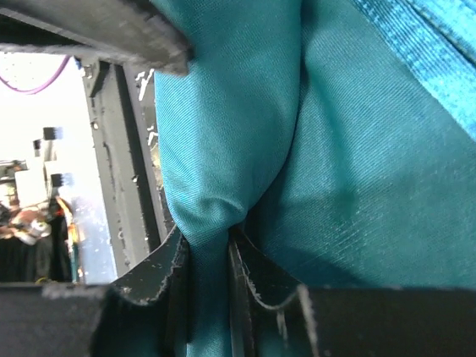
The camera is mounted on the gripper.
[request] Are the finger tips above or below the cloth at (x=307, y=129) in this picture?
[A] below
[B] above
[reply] A
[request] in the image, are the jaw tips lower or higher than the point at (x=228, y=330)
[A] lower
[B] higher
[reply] B
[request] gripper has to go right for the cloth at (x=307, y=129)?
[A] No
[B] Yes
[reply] B
